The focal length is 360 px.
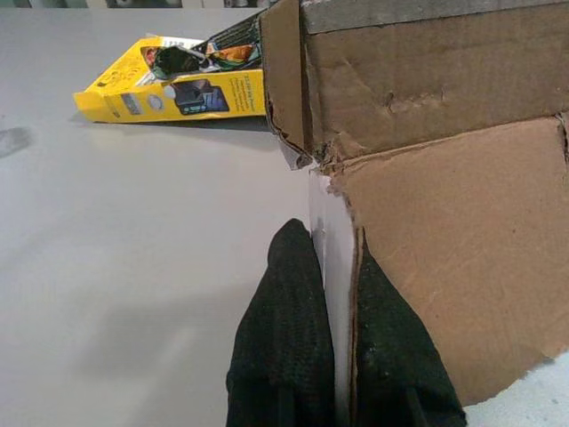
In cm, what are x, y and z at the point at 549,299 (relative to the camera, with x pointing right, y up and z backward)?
(9.5, -3.0, -12.9)

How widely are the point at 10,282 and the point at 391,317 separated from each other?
19.9 centimetres

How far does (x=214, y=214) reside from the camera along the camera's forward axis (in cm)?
21.6

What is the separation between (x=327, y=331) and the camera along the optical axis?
66 millimetres

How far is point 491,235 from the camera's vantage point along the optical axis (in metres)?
0.127

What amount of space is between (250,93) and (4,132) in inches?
8.41

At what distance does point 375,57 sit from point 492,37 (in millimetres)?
44

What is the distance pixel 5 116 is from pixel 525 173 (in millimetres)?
396

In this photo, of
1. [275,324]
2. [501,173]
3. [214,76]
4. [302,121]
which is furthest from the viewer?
[214,76]

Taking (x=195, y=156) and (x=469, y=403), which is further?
(x=195, y=156)

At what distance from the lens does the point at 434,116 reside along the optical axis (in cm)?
12.4

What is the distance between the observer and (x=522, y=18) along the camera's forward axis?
11.9cm

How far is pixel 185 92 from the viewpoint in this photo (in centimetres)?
27.4

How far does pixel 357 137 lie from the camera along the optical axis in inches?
4.61

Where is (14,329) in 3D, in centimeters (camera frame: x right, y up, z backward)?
(-12.3, -5.1, -16.2)

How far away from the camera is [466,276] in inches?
4.81

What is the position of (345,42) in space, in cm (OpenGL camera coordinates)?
(1.7, 5.1, -10.5)

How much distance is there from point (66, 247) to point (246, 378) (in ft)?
0.599

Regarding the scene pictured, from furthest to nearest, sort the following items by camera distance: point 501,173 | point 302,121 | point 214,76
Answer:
point 214,76, point 501,173, point 302,121

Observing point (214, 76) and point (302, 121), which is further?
point (214, 76)

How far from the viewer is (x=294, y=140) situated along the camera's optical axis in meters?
0.105

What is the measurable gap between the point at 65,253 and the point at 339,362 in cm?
18.5

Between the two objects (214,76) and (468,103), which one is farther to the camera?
(214,76)
